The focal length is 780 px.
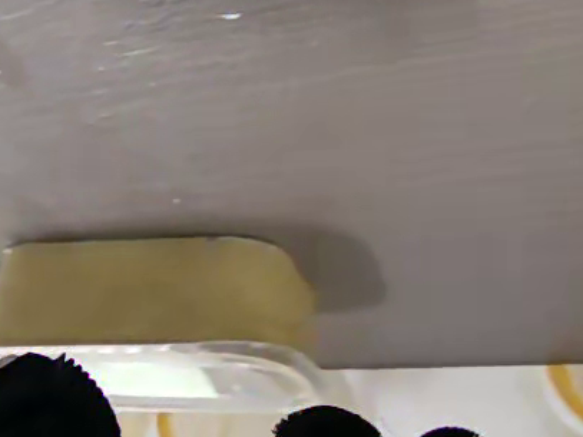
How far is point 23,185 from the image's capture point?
0.340 m

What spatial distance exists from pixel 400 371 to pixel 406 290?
0.442ft

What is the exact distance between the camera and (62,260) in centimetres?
36.6

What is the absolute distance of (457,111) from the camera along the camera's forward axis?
25.7cm

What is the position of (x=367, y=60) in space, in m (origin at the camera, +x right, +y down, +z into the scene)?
(0.023, -0.047, 0.238)

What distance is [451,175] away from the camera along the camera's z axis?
297 mm

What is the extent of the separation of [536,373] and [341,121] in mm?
299

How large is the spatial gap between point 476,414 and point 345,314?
0.117 m

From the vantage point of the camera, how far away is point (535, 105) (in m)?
0.251

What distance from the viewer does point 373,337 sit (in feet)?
1.607

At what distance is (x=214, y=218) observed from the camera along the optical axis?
35.1 cm

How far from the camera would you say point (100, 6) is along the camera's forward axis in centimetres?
22.9

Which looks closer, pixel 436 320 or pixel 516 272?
pixel 516 272

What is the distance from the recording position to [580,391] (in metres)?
0.481

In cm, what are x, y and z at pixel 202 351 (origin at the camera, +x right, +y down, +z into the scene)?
(-3.7, 5.7, 33.3)

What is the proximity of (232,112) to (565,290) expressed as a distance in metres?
0.207

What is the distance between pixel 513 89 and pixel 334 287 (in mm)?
195

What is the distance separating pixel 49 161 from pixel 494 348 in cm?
29.9

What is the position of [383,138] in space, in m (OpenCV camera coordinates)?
(0.033, -0.028, 0.278)
